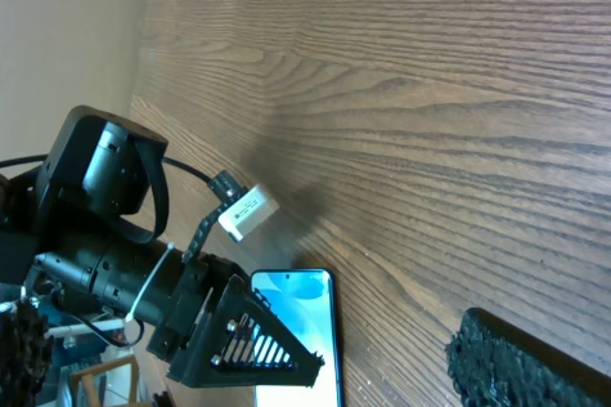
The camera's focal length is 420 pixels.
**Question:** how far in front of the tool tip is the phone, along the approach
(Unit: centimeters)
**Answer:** 19.0 centimetres

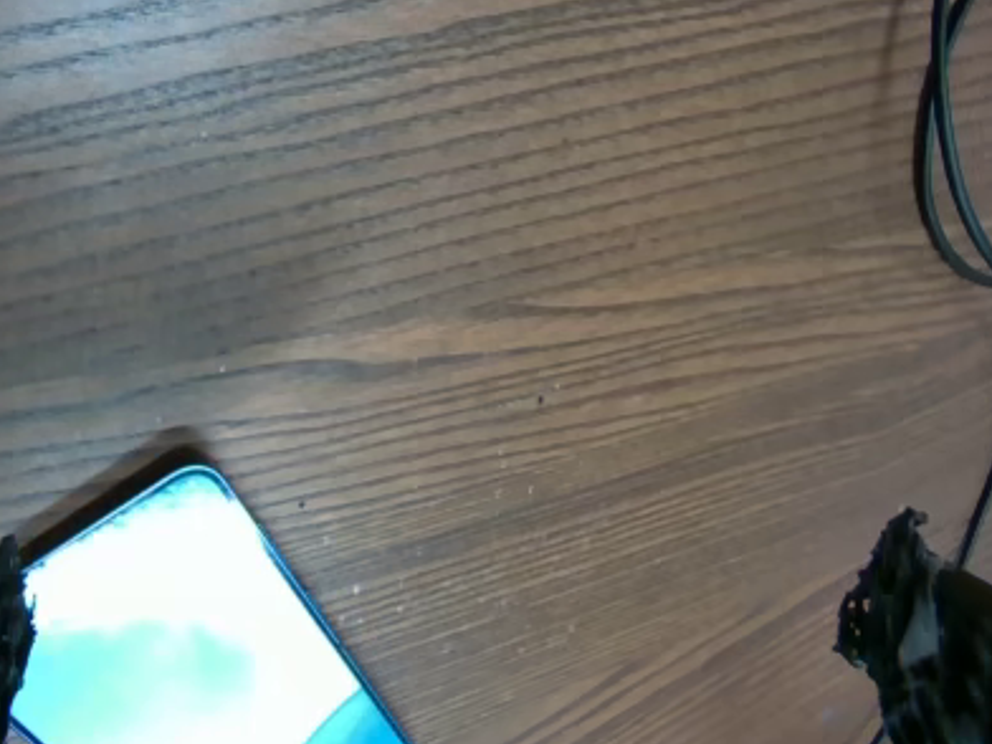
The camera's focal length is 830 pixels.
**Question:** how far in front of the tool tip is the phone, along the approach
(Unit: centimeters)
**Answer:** 8.4 centimetres

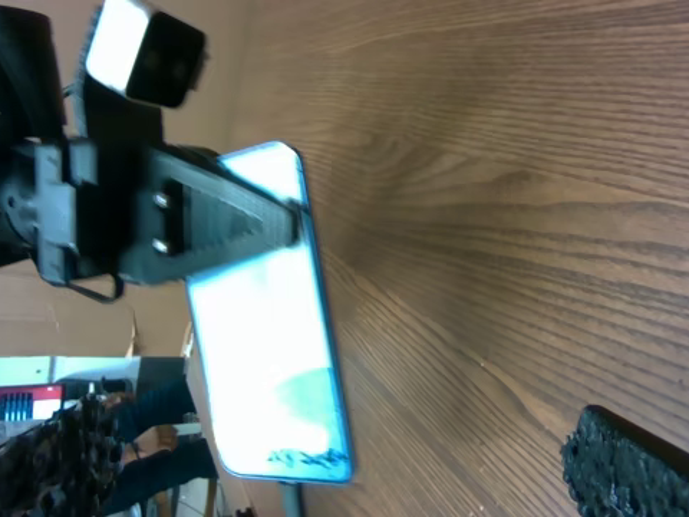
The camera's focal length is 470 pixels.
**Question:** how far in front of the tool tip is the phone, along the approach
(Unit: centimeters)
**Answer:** 11.6 centimetres

